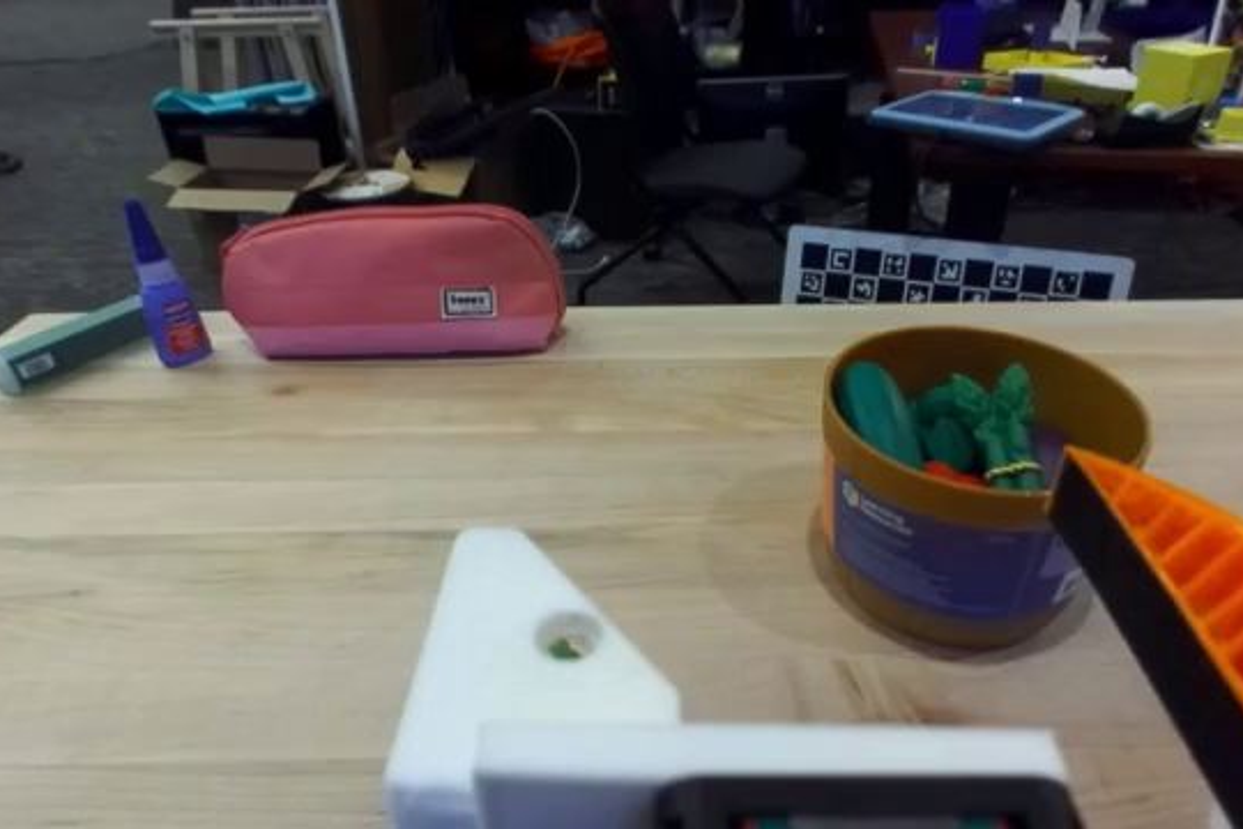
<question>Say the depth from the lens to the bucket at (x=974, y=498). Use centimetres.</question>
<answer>Around 31.4 centimetres.</answer>
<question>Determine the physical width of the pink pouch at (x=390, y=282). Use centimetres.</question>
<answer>Around 10.3 centimetres.</answer>
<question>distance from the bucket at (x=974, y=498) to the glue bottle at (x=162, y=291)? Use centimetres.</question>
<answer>Around 55.4 centimetres.</answer>
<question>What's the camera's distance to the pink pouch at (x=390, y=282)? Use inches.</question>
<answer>Around 22.5 inches.</answer>
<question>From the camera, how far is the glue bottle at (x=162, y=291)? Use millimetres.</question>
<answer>Around 584 millimetres.</answer>
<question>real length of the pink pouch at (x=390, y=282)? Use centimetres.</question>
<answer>Around 23.4 centimetres.</answer>
